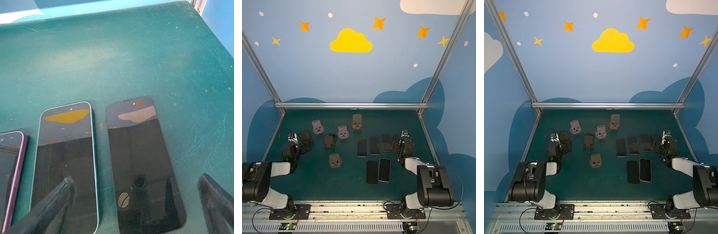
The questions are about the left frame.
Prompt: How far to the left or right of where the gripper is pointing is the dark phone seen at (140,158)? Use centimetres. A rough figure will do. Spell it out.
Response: One centimetre to the right.

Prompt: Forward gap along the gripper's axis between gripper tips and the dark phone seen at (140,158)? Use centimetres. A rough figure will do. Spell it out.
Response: Six centimetres.

